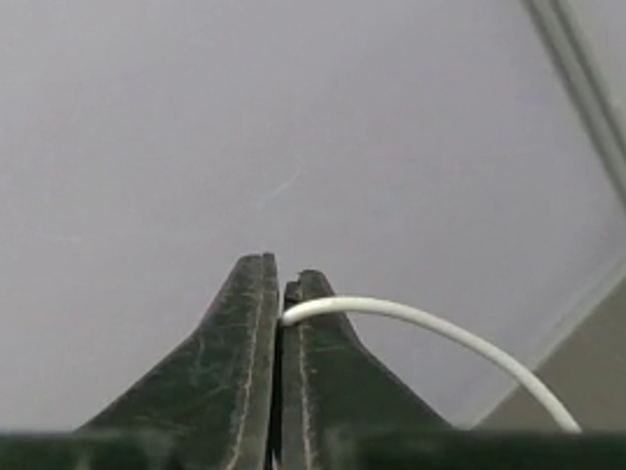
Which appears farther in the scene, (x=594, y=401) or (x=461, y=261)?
(x=461, y=261)

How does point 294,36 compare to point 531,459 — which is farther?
point 294,36

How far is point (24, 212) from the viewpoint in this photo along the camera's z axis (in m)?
0.716

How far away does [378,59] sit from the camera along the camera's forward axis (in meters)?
0.816

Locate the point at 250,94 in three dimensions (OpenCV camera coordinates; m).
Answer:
(-0.054, -0.120, 0.771)

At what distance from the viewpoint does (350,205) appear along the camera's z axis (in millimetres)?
844

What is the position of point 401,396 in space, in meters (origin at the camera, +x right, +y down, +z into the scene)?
(0.009, 0.016, 0.094)

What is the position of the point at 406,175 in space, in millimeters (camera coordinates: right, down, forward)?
(88, -57, 862)

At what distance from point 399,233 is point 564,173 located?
7.92 inches

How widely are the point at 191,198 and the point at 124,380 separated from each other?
168 mm

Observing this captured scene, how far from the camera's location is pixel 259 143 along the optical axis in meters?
0.788

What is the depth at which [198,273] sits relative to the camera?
79.6cm

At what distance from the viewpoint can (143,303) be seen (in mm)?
782

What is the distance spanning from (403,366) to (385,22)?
1.112ft

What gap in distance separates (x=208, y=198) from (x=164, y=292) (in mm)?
89

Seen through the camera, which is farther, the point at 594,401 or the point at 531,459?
the point at 594,401

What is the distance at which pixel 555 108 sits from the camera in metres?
0.917

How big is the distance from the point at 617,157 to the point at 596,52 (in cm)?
12.6

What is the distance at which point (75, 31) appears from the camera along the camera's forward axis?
695mm

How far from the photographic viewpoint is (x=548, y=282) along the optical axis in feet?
3.200

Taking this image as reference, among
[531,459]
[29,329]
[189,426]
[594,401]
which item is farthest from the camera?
[594,401]

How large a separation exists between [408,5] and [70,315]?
0.400m

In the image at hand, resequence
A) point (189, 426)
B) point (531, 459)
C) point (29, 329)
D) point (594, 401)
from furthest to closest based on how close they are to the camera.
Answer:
point (594, 401), point (29, 329), point (189, 426), point (531, 459)
